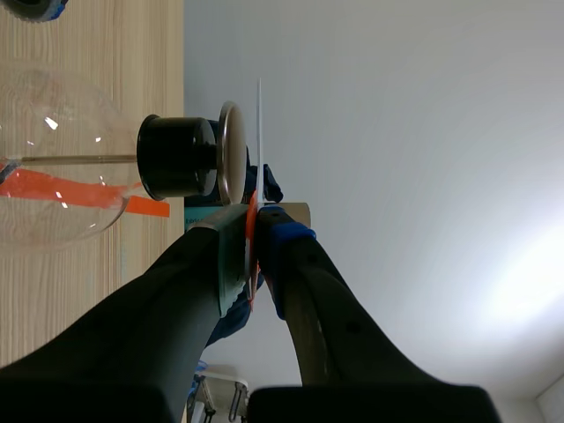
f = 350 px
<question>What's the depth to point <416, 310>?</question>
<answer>Roughly 156.9 cm.</answer>
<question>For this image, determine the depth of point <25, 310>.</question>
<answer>Roughly 22.2 cm.</answer>
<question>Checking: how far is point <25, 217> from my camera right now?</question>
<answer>Roughly 22.5 cm.</answer>
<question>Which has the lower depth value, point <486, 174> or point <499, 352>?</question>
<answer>Point <486, 174>.</answer>
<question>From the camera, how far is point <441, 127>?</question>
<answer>Roughly 101.6 cm.</answer>
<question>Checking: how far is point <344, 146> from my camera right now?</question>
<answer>Roughly 105.8 cm.</answer>
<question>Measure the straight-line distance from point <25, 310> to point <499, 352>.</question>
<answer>Roughly 211.3 cm.</answer>
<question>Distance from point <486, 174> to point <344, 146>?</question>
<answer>Roughly 47.7 cm.</answer>
